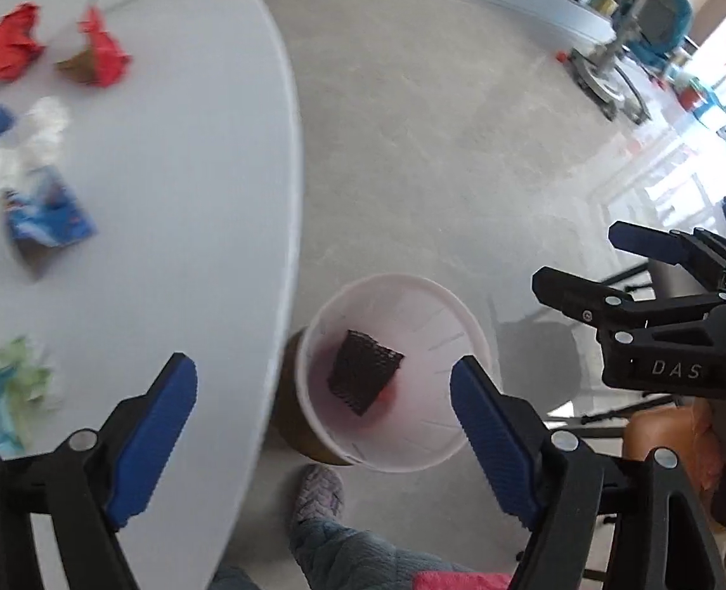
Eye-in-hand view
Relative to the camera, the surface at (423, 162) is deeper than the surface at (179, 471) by 106.8cm.
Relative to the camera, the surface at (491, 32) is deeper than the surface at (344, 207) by 59.0cm.
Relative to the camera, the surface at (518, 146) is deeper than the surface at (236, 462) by 123.5cm.
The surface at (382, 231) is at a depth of 113.2cm.
